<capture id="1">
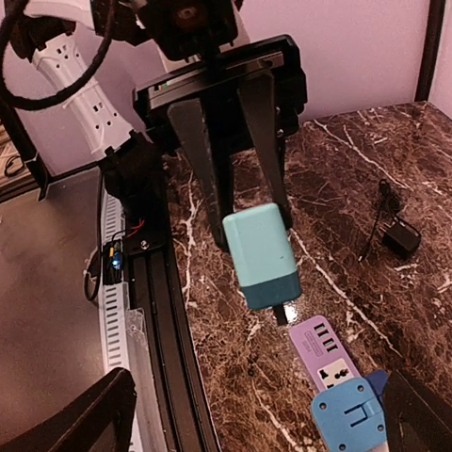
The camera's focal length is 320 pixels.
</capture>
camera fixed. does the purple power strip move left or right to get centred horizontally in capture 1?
Left
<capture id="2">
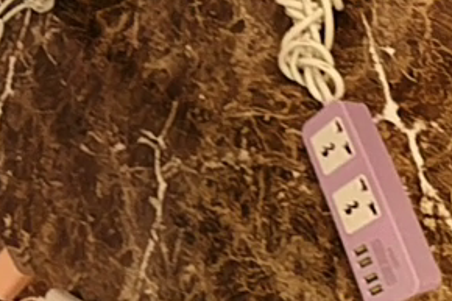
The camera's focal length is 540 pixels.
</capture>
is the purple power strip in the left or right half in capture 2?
Right
